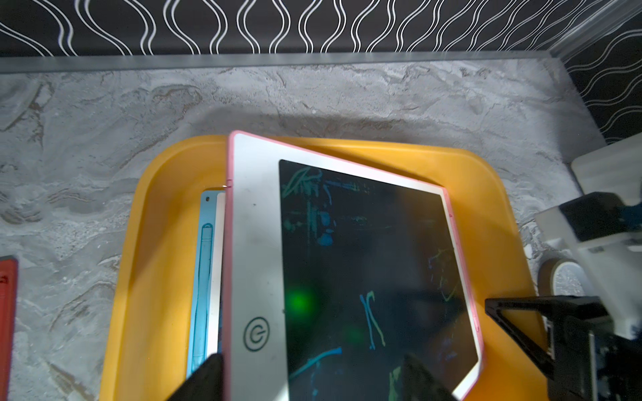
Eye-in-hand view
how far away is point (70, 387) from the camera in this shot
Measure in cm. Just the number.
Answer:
19.1
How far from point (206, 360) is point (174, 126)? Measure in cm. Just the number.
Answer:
25.6
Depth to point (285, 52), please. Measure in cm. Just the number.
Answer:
34.3
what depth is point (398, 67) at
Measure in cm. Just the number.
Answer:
38.6
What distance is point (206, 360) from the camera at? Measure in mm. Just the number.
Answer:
81
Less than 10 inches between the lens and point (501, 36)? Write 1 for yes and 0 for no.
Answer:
0
